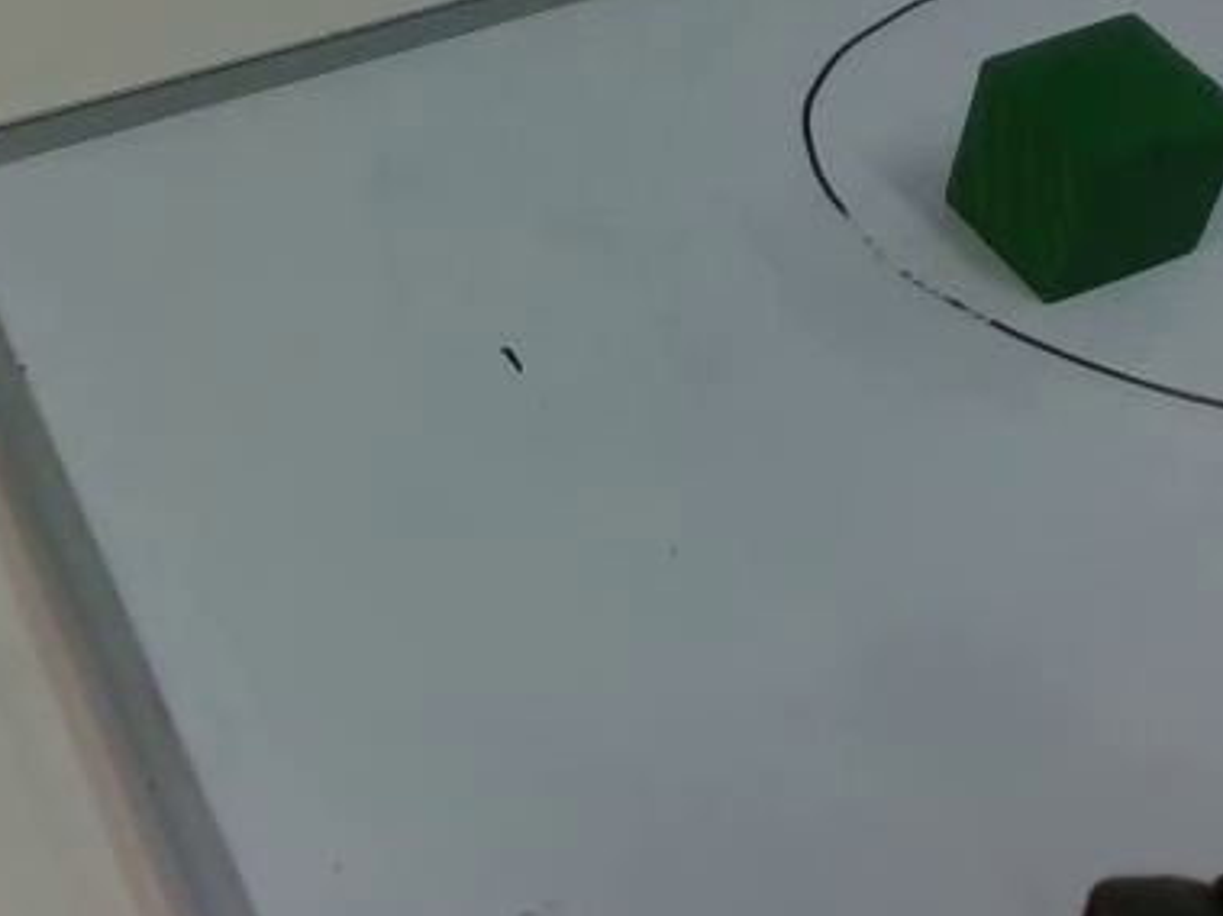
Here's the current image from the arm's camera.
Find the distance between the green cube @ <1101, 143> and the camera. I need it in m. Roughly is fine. 0.50 m.
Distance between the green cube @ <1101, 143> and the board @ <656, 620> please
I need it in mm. 169 mm.
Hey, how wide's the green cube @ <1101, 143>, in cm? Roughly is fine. 8 cm.
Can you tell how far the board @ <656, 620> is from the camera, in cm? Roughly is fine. 47 cm.
